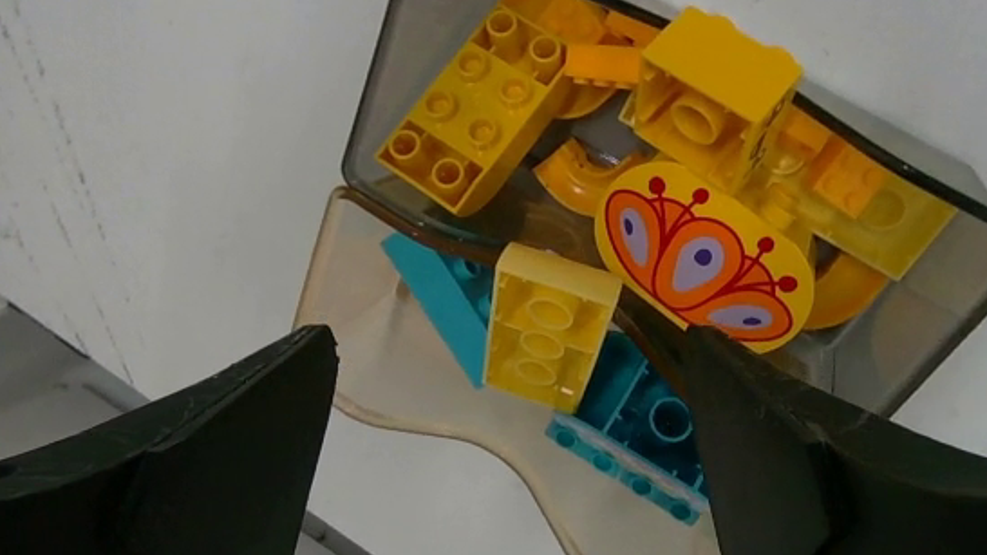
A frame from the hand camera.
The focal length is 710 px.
Prompt: Taking the small yellow brick at (554, 326) as reference, does the square yellow block at (723, 94) lie to the right or left of it in the picture?
A. right
B. left
Response: A. right

Prompt: Is the straight-line distance from the robot's fingertips to the long yellow brick at (474, 120) more than 0.19 meters?
A. No
B. Yes
Response: A. No

Prompt: Across the image, toward the square yellow block at (723, 94), which way does the dark grey box at (396, 55) need to go? Left or right?
A. left
B. right
Response: B. right

Prompt: Picture-wise, does getting the dark grey box at (396, 55) to the small yellow brick at (554, 326) require moving it down or up?
A. up
B. down
Response: B. down

